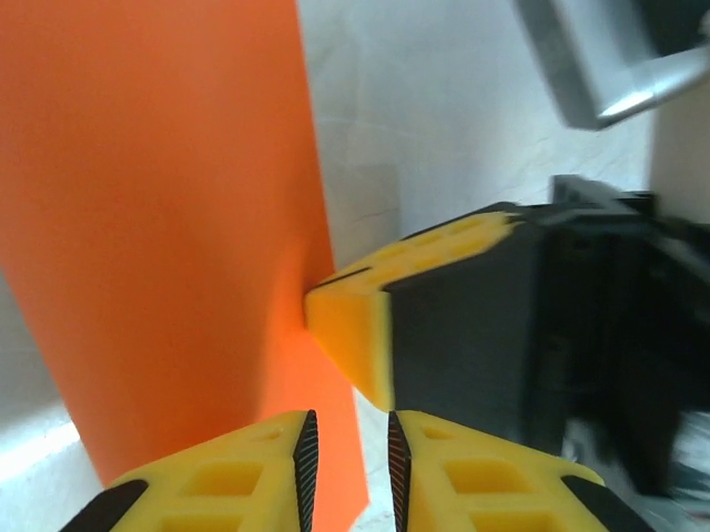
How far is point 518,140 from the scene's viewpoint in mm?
205

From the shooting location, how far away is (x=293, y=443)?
7.4 cm

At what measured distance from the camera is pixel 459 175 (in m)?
0.179

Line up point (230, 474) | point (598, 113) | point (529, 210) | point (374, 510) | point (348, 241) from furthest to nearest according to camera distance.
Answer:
point (374, 510) > point (348, 241) > point (529, 210) > point (598, 113) > point (230, 474)

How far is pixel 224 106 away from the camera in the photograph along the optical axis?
107mm

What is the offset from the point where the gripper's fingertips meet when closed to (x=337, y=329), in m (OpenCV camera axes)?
(-0.004, -0.018, 0.028)

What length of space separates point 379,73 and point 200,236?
0.077m

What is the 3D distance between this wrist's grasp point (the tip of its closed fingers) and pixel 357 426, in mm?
81

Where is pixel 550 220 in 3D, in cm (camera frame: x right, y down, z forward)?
(4.7, -1.1, 10.0)

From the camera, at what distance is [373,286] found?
0.110 m

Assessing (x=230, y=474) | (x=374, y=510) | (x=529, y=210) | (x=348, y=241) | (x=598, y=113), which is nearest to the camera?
(x=230, y=474)

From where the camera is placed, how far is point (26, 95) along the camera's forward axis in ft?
0.265

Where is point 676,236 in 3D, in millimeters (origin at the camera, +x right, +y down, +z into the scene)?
(74, -7, 98)

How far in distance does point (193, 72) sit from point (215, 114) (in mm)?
10

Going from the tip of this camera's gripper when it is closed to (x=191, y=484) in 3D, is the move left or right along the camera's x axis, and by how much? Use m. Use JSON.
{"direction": "left", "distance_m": 0.024}

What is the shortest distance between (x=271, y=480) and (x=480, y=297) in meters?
0.059

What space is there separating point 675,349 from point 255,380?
0.344 ft

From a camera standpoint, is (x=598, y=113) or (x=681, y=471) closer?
(x=681, y=471)

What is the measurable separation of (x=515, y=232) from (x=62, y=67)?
0.335 ft

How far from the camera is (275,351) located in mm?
134

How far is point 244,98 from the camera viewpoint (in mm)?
110

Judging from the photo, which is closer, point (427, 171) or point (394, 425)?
point (394, 425)

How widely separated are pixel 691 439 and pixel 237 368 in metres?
0.104

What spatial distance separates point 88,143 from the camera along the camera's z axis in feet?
0.293

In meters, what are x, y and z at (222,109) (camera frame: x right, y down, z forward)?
(-0.031, -0.039, 0.107)

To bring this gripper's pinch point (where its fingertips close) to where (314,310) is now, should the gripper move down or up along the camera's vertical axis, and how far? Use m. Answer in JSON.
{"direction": "up", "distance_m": 0.022}
